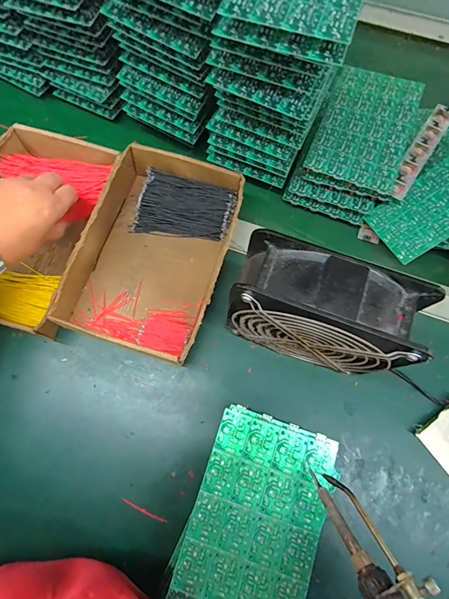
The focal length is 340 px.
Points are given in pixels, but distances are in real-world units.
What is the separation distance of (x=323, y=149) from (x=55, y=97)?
1.287 feet

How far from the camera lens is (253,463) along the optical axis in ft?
0.971

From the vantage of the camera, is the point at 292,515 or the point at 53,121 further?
the point at 53,121

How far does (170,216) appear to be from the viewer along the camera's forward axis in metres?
0.413

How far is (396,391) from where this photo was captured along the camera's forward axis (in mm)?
375

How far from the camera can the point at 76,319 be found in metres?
0.382

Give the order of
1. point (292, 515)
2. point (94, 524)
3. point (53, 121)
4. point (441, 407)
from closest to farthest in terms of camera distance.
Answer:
point (292, 515) → point (94, 524) → point (441, 407) → point (53, 121)

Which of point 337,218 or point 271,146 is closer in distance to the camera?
point 271,146

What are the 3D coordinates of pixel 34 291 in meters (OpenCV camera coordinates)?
(-0.217, -0.009, 0.381)

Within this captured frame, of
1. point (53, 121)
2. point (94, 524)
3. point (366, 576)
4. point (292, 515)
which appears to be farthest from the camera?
point (53, 121)

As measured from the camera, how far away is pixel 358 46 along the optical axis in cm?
54.3

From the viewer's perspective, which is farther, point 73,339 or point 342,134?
point 342,134

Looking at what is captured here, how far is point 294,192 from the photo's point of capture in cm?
43.1

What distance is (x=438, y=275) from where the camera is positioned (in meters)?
0.438

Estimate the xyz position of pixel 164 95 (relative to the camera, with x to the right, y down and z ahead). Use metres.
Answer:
(-0.070, -0.240, 0.397)

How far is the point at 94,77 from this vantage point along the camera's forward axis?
441 mm

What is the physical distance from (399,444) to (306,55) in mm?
376

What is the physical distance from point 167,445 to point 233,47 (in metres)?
0.389

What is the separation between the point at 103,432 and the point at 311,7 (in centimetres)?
42.4

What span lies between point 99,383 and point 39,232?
0.169m

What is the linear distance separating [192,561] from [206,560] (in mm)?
11

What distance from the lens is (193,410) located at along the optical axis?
14.14 inches

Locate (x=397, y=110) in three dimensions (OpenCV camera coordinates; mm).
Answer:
(219, -240, 436)
